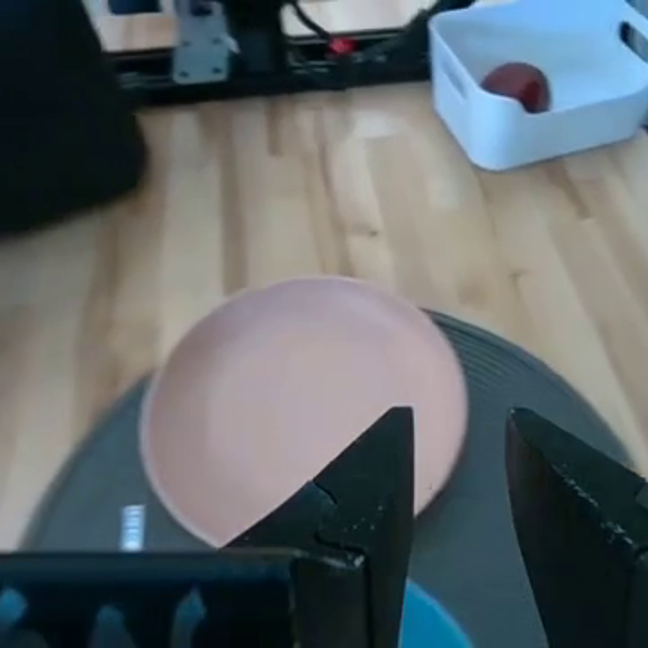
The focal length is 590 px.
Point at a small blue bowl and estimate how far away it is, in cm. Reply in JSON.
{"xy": [425, 620], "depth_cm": 25.5}
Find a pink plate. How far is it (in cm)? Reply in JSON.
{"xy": [317, 351], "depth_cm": 40.7}
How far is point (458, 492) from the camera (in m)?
0.357
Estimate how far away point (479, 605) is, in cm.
32.0
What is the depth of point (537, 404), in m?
0.392
